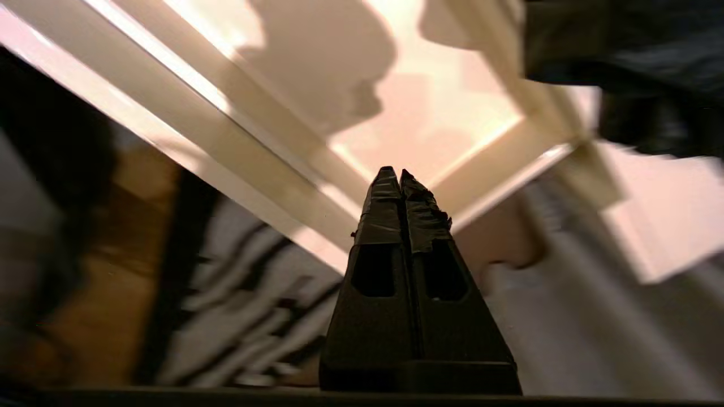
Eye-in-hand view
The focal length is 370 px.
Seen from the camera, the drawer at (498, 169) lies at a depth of 31.2 centimeters.
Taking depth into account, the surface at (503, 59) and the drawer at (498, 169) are 8.9 centimeters apart.
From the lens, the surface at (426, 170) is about 34.8 centimeters away.
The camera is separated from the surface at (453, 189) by 33.7 centimeters.
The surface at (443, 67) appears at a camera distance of 29.7 centimeters.
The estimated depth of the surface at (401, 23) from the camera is 27.6 centimeters.
